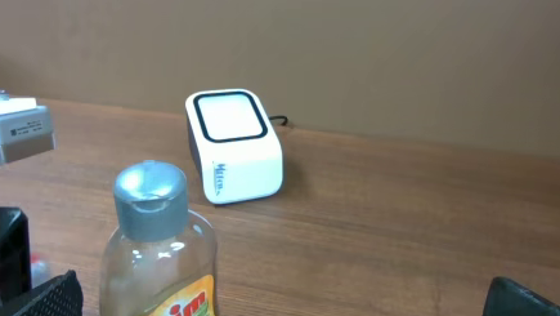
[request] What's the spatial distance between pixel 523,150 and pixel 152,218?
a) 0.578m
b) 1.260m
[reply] a)
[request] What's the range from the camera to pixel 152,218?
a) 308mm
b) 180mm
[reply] b)
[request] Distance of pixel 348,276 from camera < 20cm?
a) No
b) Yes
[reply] a)
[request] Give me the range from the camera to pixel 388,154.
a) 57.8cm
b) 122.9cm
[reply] a)
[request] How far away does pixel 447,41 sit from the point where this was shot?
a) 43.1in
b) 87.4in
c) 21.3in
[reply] c)
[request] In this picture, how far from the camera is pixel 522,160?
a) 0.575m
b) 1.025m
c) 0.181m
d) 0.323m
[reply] a)
